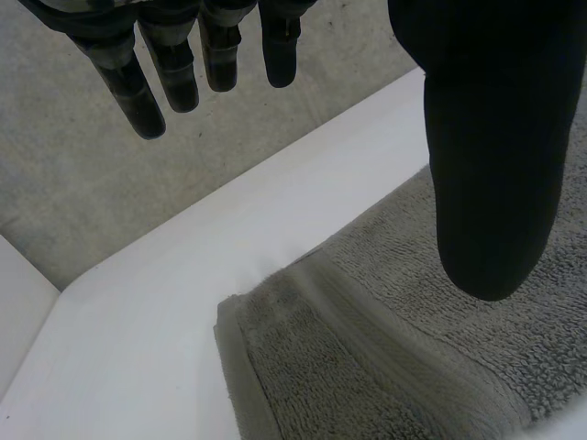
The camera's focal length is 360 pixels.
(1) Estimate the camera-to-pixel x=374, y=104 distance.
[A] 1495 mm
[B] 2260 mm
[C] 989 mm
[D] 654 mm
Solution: D
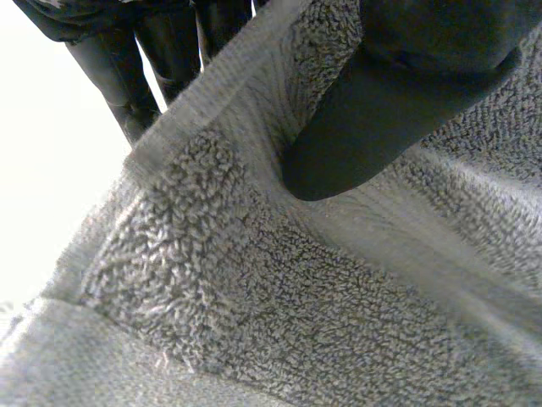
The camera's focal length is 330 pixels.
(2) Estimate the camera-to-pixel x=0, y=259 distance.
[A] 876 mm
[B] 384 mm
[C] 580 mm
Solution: C
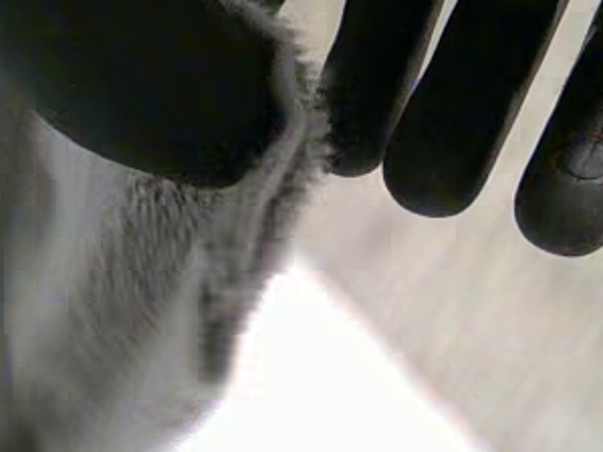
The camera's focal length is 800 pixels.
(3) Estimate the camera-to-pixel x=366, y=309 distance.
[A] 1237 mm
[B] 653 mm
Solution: B
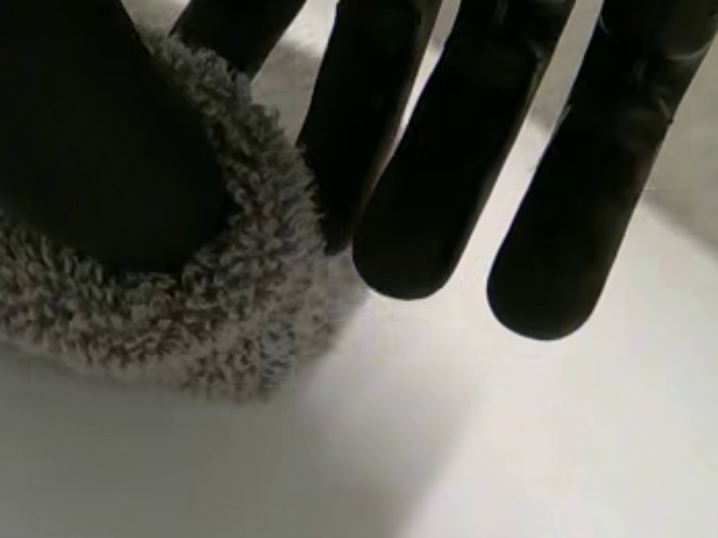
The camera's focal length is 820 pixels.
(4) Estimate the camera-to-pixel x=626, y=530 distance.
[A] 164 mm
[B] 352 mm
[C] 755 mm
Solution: B
